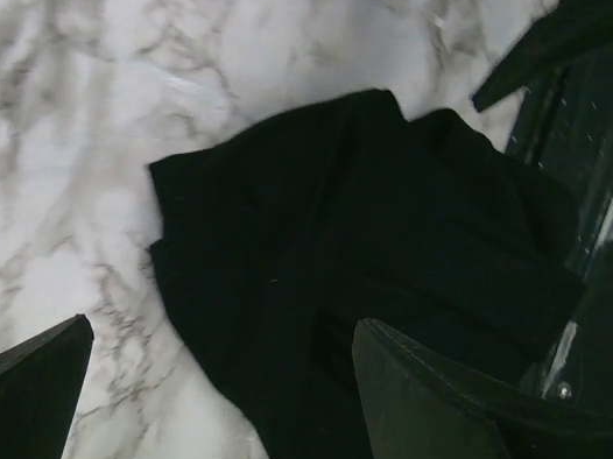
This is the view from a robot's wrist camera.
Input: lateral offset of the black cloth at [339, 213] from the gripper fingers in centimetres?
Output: From here, 5.4 cm right.
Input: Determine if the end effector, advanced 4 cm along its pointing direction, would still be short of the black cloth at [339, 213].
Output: yes
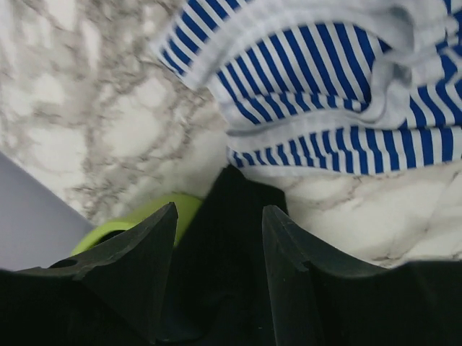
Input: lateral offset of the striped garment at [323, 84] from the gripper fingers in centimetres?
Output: From here, 6.6 cm right.
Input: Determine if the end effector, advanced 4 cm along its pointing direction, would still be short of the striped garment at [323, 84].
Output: yes
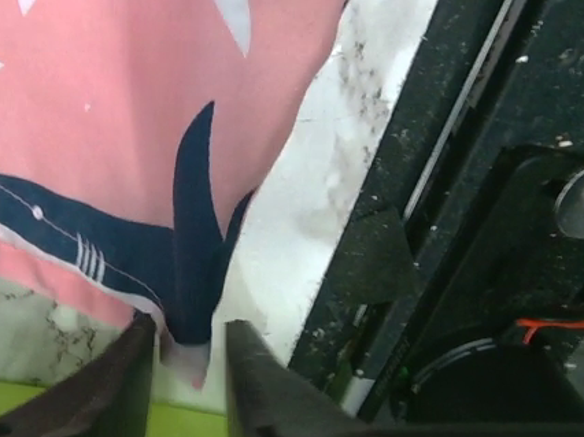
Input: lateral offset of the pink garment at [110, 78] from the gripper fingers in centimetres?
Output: From here, 2.3 cm left.
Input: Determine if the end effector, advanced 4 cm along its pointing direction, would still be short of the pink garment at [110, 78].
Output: yes
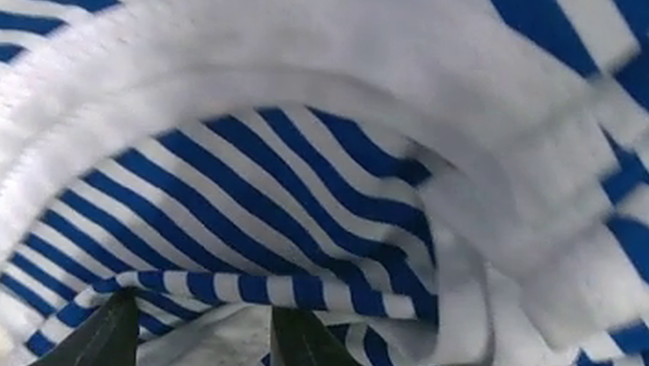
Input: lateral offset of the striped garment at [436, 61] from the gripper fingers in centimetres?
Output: From here, 3.5 cm right.
